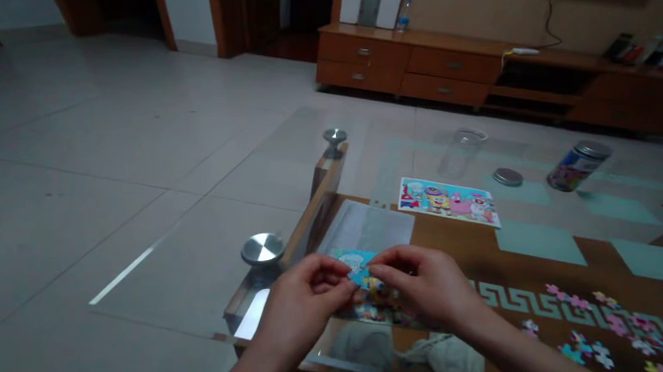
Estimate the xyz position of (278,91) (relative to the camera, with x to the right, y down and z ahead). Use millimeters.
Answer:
(-304, -731, 1750)

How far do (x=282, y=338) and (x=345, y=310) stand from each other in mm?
100

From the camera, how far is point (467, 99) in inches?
63.91

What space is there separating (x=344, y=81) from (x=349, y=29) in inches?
16.36

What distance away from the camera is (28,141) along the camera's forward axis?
118.0cm

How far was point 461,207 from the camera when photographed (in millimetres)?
489

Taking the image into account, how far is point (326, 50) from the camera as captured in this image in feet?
4.888

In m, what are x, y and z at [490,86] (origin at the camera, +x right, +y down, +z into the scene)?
(0.877, -0.720, 1.553)

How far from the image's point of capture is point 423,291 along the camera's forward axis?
27.7 centimetres

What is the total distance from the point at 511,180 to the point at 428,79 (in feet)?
4.130

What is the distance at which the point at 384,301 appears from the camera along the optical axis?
35.9cm

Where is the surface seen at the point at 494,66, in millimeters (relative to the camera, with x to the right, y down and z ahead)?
(866, -837, 1471)

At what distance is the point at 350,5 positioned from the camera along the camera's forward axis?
1.551 meters

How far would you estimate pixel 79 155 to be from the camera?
44.69 inches

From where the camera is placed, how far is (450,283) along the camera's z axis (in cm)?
27.3
